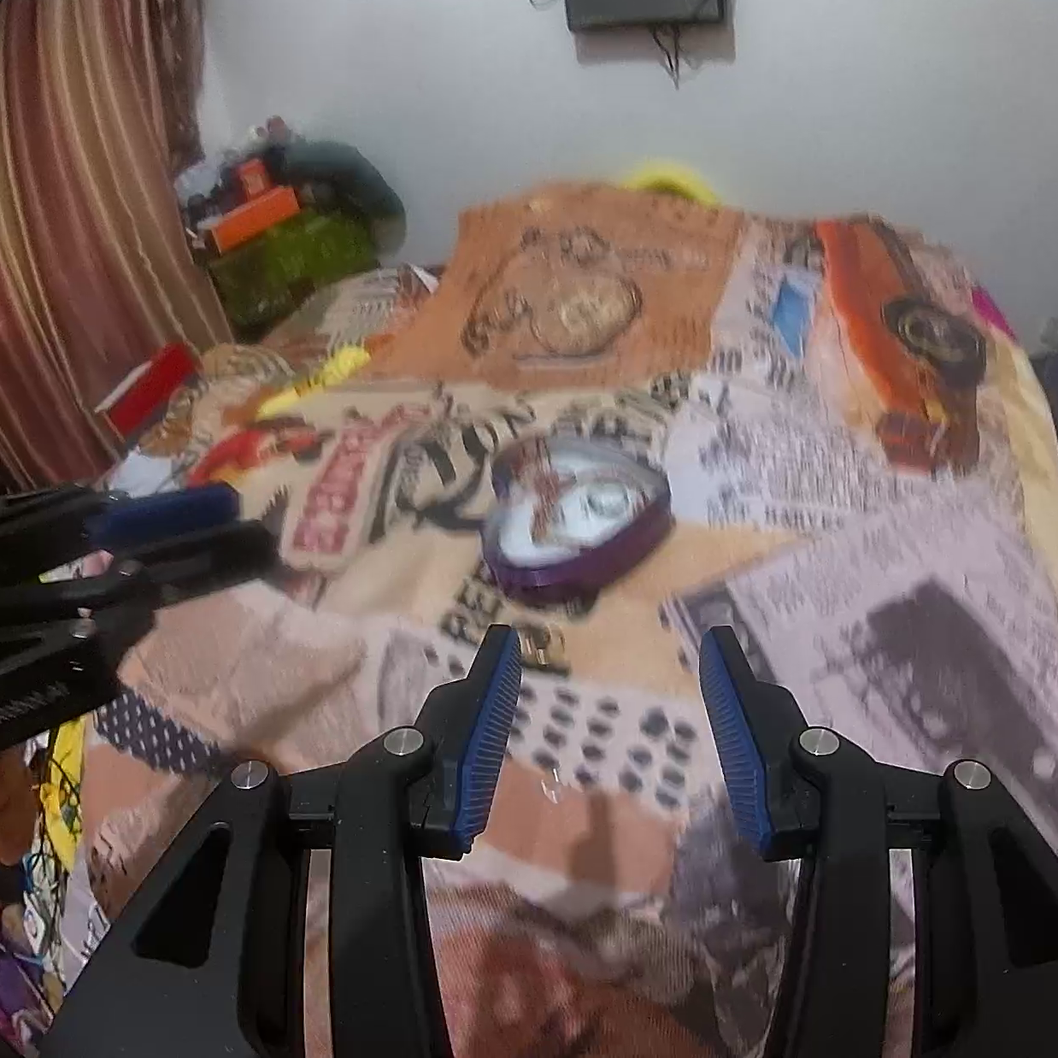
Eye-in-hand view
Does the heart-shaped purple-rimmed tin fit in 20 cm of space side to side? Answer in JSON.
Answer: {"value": true}
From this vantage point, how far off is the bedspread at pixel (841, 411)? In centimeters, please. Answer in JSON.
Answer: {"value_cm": 45.3}
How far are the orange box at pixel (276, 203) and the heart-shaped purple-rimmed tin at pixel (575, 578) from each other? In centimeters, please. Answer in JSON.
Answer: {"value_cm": 156.8}
